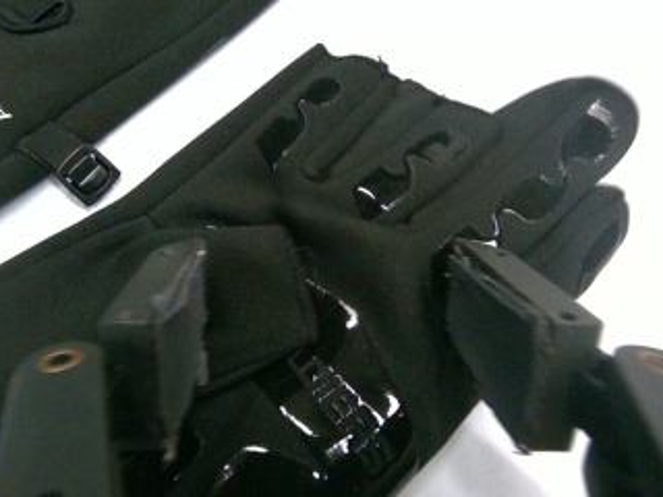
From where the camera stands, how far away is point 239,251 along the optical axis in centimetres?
9.5

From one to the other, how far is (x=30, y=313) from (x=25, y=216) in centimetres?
4.1

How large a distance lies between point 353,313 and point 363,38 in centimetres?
10.1

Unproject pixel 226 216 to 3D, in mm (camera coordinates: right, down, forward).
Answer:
(-24, -7, 101)

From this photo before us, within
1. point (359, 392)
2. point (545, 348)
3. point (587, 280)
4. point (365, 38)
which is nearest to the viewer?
point (545, 348)

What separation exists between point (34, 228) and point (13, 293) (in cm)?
3.2

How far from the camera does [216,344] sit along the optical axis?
0.086 meters

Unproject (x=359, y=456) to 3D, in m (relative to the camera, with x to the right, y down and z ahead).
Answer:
(0.005, 0.038, 0.083)

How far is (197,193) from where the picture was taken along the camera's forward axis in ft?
0.333

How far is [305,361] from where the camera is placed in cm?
8.8

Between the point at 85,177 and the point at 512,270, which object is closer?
the point at 512,270

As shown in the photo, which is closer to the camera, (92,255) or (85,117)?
(92,255)

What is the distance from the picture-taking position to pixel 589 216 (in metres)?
0.112

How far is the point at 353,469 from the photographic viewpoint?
3.26 inches

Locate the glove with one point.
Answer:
(367,208)

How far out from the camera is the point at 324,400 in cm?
8.6

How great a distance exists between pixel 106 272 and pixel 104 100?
63mm

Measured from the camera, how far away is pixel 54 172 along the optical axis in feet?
0.387
